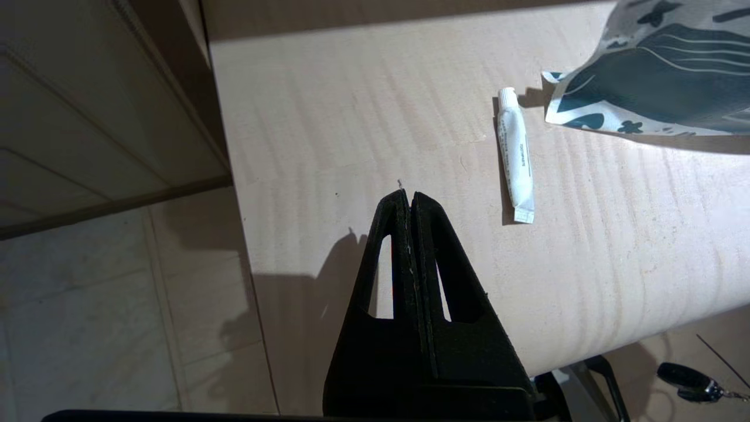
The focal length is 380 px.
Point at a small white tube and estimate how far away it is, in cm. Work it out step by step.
Pixel: (515, 158)
Opposite edges: (504, 87), (527, 223)
Apparent span = sqrt((527 - 504)^2 + (223 - 87)^2) = 138 px
Actual span: about 7.6 cm
Distance = focal length * actual span / apparent span = 380 * 7.6 / 138 = 20.9 cm
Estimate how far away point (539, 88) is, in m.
0.221
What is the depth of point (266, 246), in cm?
17.8
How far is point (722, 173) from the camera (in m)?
0.231
